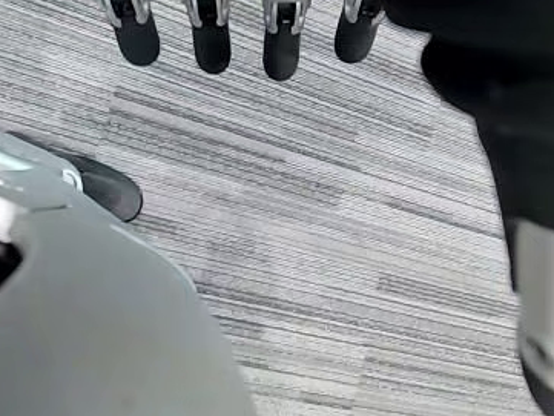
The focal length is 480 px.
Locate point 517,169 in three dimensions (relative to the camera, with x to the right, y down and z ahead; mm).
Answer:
(34, -6, 68)

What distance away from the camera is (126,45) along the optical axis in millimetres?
167

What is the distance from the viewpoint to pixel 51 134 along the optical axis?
0.593 metres

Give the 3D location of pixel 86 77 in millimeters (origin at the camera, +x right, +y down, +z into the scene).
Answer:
(-242, -167, 593)

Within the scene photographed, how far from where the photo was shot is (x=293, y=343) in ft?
2.497

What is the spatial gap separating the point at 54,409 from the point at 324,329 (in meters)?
0.687

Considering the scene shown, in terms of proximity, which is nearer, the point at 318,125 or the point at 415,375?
the point at 318,125

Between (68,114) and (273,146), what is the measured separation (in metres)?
0.277

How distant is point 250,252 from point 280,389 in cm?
22.8

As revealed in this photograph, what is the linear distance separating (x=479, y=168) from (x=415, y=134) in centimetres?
13.8

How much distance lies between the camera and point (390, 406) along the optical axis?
0.834 m

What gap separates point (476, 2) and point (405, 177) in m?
0.728

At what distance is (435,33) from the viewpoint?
6.7cm

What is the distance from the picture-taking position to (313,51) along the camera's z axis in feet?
2.240

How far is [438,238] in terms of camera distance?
0.801 m

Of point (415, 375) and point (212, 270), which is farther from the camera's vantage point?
point (415, 375)

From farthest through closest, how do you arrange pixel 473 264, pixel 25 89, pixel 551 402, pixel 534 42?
1. pixel 473 264
2. pixel 25 89
3. pixel 551 402
4. pixel 534 42

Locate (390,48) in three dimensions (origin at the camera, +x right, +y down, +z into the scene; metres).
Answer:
(0.173, -0.247, 0.716)

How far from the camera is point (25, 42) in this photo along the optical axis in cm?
56.4

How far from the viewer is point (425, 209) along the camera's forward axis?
784 millimetres

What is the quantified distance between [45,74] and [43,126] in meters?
0.064

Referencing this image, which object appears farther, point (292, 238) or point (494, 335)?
point (494, 335)

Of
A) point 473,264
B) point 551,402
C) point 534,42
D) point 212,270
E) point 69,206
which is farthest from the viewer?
point 473,264
